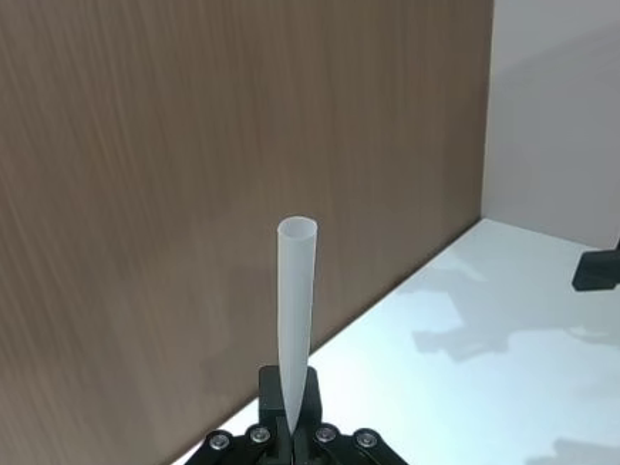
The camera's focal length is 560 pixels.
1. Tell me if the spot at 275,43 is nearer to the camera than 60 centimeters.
yes
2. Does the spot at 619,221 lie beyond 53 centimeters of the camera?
yes
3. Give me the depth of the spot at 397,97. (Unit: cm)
57.4 centimeters
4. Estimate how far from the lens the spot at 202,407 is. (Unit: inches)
19.1 inches
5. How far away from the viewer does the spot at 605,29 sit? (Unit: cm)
60.9 centimeters
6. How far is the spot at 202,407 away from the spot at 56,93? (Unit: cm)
29.3 centimeters
